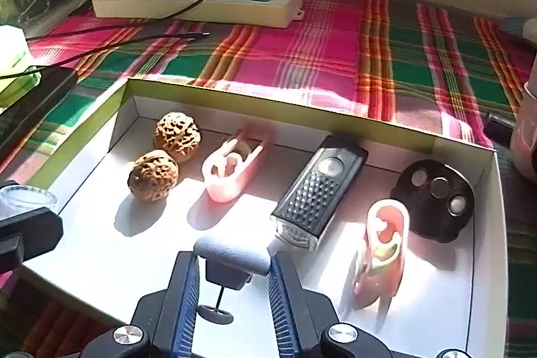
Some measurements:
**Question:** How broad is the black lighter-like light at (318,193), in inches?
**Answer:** 1.0

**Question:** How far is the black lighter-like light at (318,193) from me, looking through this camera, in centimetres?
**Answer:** 18.2

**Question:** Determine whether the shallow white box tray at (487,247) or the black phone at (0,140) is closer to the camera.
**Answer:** shallow white box tray

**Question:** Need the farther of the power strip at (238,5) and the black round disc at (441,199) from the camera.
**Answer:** power strip

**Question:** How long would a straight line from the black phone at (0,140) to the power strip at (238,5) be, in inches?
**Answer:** 10.3

